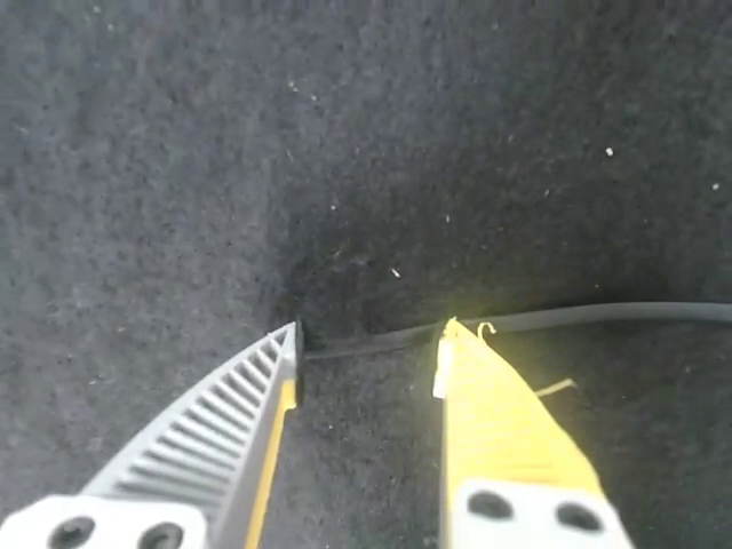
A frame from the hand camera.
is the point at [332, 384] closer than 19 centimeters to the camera Yes.
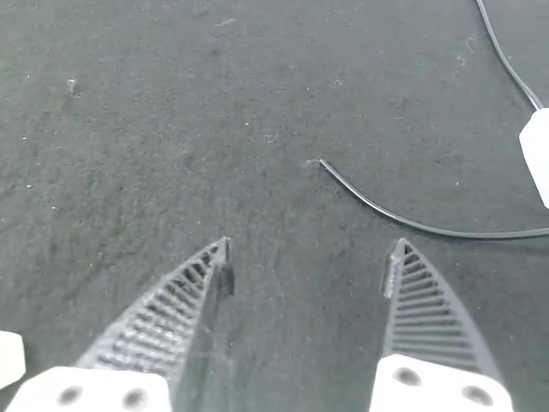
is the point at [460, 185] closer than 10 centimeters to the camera No.
